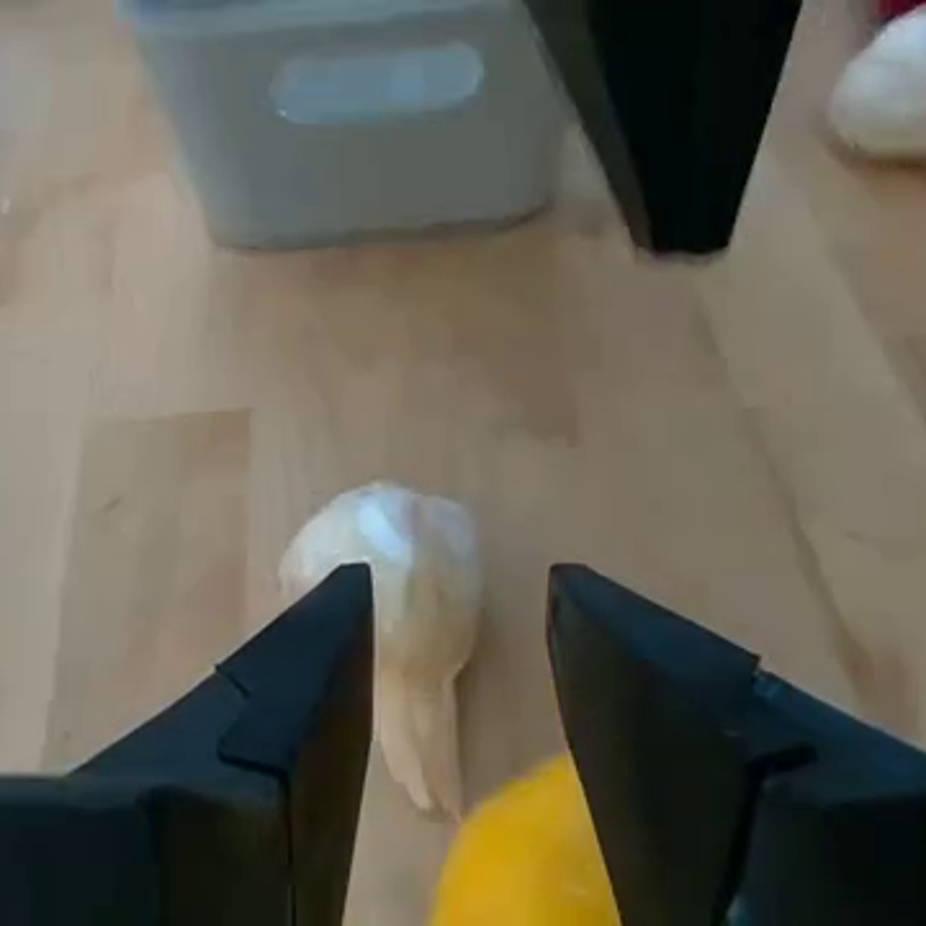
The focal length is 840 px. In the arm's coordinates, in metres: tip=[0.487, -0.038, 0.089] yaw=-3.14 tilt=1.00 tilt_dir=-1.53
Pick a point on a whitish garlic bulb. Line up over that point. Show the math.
Whitish garlic bulb: pixel (914, 106)
Going straight down, the gripper lands at: (458, 805)
Offset right in the picture ~ 0.155 m
Offset up in the picture ~ 0.202 m
Picture right, in the arm's axes = (cos(yaw), sin(yaw)) = (cos(-3.14), sin(-3.14)) = (-1.000, -0.002)
Picture up, in the arm's axes = (-sin(yaw), cos(yaw)) = (0.002, -1.000)
Move = offset right * picture right + offset up * picture up = 0.155 * (-1.000, -0.002) + 0.202 * (0.002, -1.000) = (-0.155, -0.202) m
Goal = tip + move = (0.487, -0.038) + (-0.155, -0.202) = (0.332, -0.240) m
Length of the move = sqrt((-0.155)**2 + (-0.202)**2) = 0.255 m
Lined up to begin with (within 0.02 m)? 0.255 >= 0.02, so no
